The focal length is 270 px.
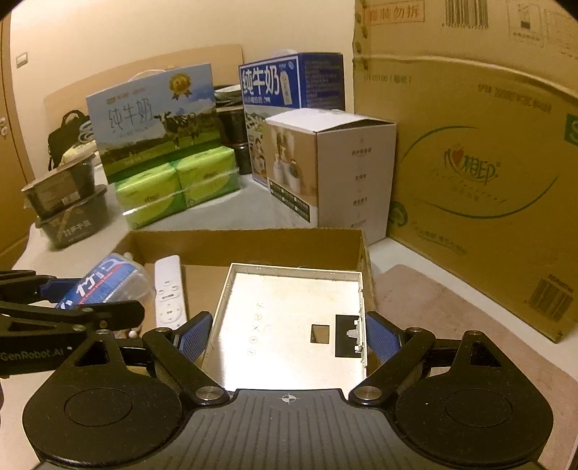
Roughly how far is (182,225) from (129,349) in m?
0.442

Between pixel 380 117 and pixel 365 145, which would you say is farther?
pixel 380 117

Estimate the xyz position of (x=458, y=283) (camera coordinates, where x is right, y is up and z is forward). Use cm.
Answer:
(22.8, -4.4, 30.9)

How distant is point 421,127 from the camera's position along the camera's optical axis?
27.7 cm

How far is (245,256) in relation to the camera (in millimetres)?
355

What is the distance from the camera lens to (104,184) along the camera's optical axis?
1.716 ft

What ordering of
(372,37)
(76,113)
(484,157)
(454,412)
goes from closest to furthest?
1. (454,412)
2. (484,157)
3. (372,37)
4. (76,113)

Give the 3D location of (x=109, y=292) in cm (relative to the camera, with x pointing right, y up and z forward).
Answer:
(-11.9, -2.8, 15.0)

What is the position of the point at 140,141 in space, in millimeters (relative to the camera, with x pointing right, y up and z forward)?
(-303, 223, 459)

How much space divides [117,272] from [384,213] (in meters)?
0.341

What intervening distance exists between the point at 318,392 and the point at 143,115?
56.9 centimetres

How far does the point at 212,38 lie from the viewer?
4.313 feet

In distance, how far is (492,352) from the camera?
0.065 m

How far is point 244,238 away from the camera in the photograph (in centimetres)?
33.7

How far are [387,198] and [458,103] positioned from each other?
172mm

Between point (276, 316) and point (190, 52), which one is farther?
point (190, 52)

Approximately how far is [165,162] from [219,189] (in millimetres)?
135

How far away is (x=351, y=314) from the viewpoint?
14.3cm

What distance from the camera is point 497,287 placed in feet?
0.861

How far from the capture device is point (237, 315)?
142mm

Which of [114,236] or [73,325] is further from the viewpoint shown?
[114,236]

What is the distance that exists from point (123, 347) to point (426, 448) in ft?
0.302

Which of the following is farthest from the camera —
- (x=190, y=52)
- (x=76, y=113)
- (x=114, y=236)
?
(x=190, y=52)
